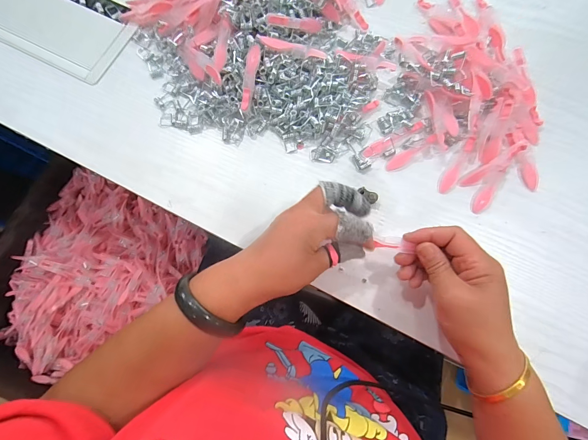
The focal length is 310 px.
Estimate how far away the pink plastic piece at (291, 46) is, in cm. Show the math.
Opposite edges: (258, 39), (326, 57)
Actual span ≈ 8.2 cm
Span in pixels = √((326 - 258)² + (57 - 39)²) = 70 px
Distance = focal length × actual span / span in pixels = 310 × 8.2 / 70 = 36.3 cm
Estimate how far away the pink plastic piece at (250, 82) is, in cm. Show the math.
Opposite edges: (256, 43), (243, 111)
Actual span ≈ 7.9 cm
Span in pixels = √((256 - 243)² + (111 - 43)²) = 69 px
Distance = focal length × actual span / span in pixels = 310 × 7.9 / 69 = 35.5 cm
